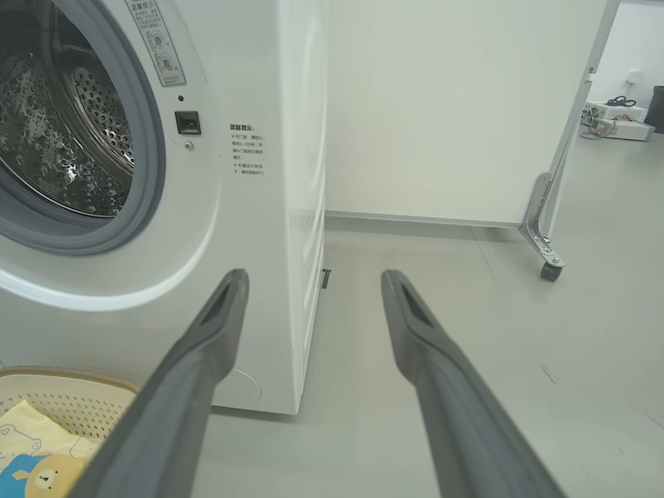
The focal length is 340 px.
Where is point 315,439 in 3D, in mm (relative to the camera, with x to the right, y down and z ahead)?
(-26, 301, 513)

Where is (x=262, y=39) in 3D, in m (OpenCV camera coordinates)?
(-0.054, -0.162, 0.267)

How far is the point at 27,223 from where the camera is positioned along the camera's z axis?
39.6 cm

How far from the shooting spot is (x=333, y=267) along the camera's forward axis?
3.049 ft

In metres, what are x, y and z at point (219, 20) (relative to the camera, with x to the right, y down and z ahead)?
(-0.086, -0.174, 0.261)

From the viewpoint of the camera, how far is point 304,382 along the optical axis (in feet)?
1.96

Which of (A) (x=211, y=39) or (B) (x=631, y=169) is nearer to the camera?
(A) (x=211, y=39)

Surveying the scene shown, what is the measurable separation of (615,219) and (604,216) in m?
0.03

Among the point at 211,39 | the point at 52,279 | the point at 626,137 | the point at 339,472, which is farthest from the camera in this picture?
the point at 626,137

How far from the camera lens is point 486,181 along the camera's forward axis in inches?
37.45

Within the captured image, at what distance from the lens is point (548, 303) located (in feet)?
2.75

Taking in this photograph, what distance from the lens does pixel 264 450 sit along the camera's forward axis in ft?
1.61

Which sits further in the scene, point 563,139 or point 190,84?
point 563,139

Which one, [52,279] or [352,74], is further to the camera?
[352,74]

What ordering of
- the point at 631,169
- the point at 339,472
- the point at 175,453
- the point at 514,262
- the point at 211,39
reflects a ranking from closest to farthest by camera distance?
the point at 175,453
the point at 211,39
the point at 339,472
the point at 514,262
the point at 631,169

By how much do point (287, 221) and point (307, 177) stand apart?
0.12 m

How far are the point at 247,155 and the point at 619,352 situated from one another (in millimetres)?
829

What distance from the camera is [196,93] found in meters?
0.30

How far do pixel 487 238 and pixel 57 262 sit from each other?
1.08m

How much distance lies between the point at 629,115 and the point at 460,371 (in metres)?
3.09

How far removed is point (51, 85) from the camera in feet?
2.02

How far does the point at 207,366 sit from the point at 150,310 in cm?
39.7

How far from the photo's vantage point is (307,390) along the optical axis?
0.59m
